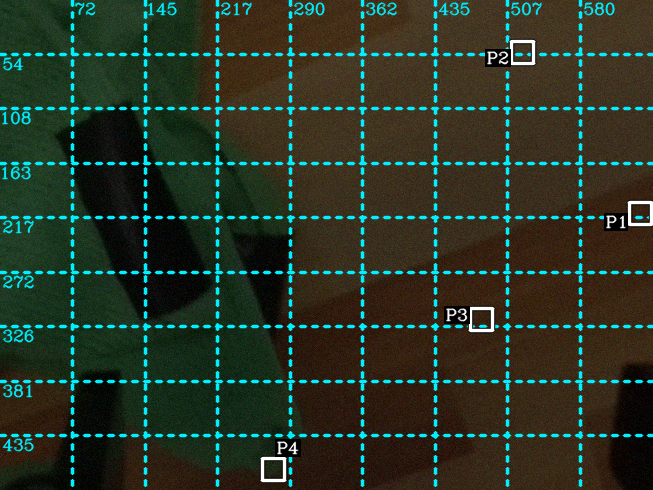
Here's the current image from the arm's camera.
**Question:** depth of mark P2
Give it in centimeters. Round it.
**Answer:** 23

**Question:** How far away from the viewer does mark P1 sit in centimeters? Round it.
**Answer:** 24

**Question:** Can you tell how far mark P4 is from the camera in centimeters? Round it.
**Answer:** 24

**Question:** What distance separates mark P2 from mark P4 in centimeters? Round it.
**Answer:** 12

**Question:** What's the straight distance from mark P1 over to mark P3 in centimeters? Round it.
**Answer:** 5

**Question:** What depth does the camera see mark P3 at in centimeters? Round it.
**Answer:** 25

